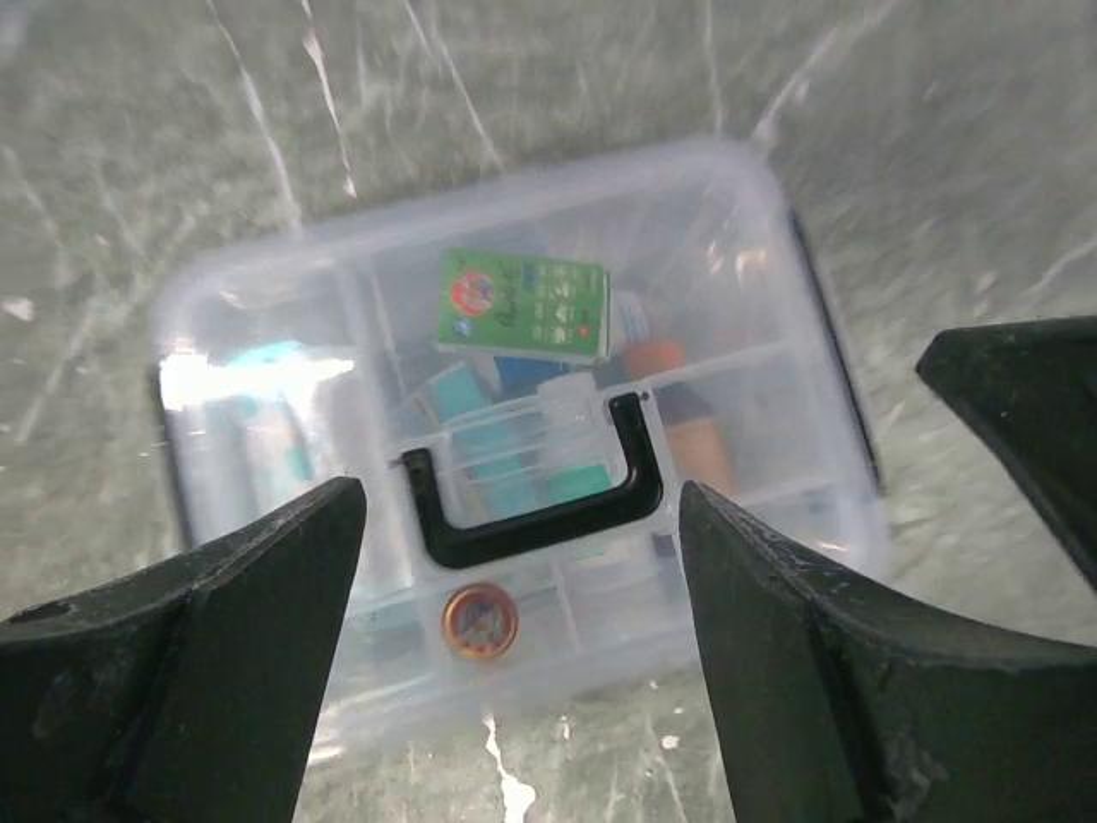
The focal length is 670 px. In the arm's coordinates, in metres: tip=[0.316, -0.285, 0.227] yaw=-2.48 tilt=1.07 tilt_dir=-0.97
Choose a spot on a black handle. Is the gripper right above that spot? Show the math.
Black handle: pixel (455, 547)
Going straight down, the gripper lands at: (533, 514)
Gap right in the picture: about -0.024 m
Gap up in the picture: about -0.010 m
Picture right, in the arm's axes = (cos(yaw), sin(yaw)) = (cos(-2.48), sin(-2.48)) = (-0.789, -0.614)
Picture up, in the arm's axes = (-sin(yaw), cos(yaw)) = (0.614, -0.789)
Move = gap right * picture right + gap up * picture up = -0.024 * (-0.789, -0.614) + (-0.010) * (0.614, -0.789) = (0.013, 0.023) m
New position = tip + move = (0.316, -0.285) + (0.013, 0.023) = (0.329, -0.262) m
Length of the move = sqrt(0.013^2 + 0.023^2) = 0.026 m
Lined up (within 0.02 m)? 0.026 >= 0.02, so no
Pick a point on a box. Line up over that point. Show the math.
Box: pixel (302, 372)
Going straight down, the gripper lands at: (533, 514)
Gap right in the picture: about -0.075 m
Gap up in the picture: about 0.045 m
Picture right, in the arm's axes = (cos(yaw), sin(yaw)) = (cos(-2.48), sin(-2.48)) = (-0.789, -0.614)
Picture up, in the arm's axes = (-sin(yaw), cos(yaw)) = (0.614, -0.789)
Move = gap right * picture right + gap up * picture up = -0.075 * (-0.789, -0.614) + 0.045 * (0.614, -0.789) = (0.087, 0.011) m
New position = tip + move = (0.316, -0.285) + (0.087, 0.011) = (0.403, -0.274) m
Length of the move = sqrt(0.087^2 + 0.011^2) = 0.088 m
Lined up before the move (within 0.02 m)? 0.088 >= 0.02, so no
